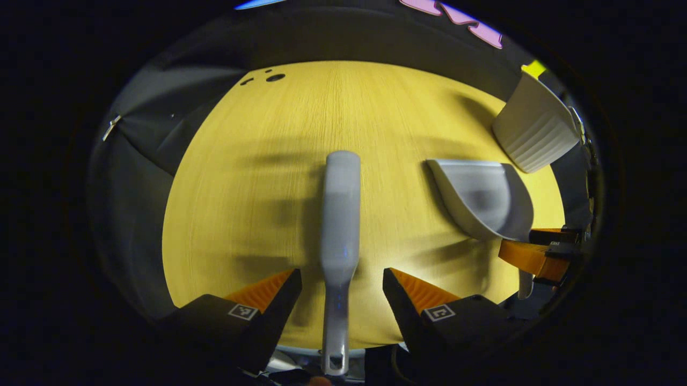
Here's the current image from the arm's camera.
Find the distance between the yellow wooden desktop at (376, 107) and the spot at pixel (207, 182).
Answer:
31.3 centimetres
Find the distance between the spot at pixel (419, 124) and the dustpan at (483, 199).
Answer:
17.9 centimetres
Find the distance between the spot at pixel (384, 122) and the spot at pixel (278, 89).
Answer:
23.6 centimetres
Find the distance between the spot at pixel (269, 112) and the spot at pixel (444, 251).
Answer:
36.1 centimetres
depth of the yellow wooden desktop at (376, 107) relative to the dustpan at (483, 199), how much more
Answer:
6.3 centimetres
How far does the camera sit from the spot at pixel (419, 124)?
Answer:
25.7 centimetres
